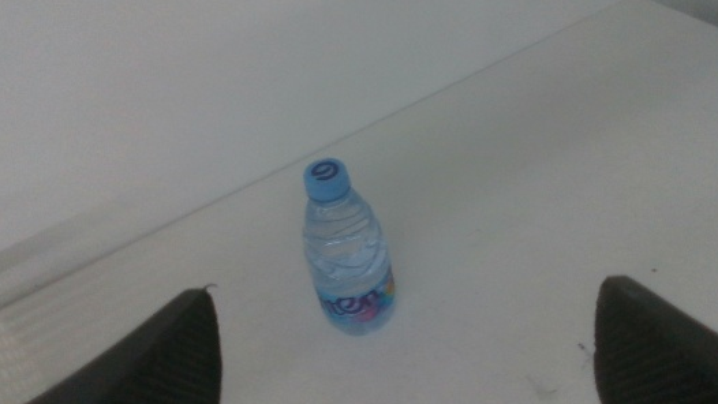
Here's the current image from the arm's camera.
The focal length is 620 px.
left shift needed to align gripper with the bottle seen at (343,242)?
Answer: yes
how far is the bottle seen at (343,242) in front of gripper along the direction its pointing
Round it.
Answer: 29 centimeters
